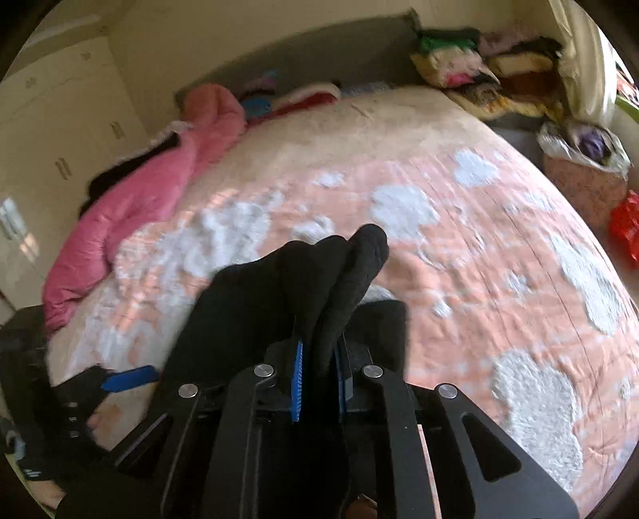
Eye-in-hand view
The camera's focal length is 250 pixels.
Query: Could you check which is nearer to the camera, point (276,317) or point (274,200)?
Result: Point (276,317)
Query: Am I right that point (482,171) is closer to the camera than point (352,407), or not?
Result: Nope
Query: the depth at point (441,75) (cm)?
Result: 89.4 centimetres
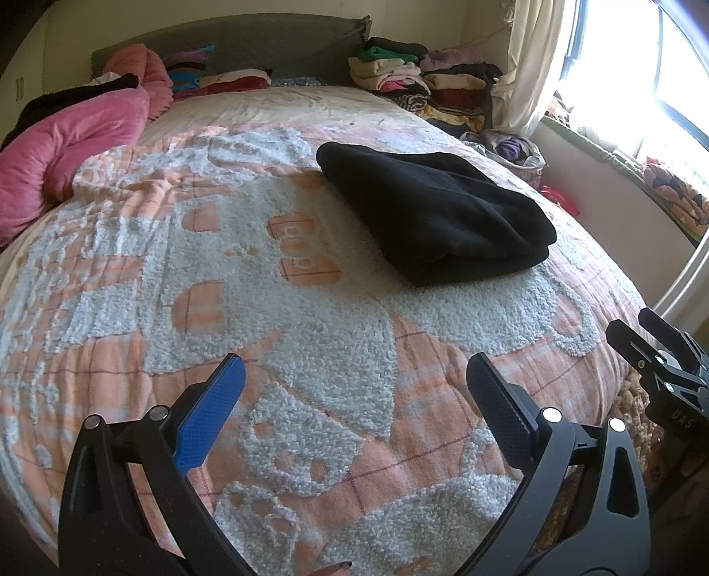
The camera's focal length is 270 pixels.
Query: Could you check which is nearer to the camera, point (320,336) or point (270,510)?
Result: Point (270,510)
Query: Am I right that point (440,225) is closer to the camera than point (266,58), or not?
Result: Yep
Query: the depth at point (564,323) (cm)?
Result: 21.5 centimetres
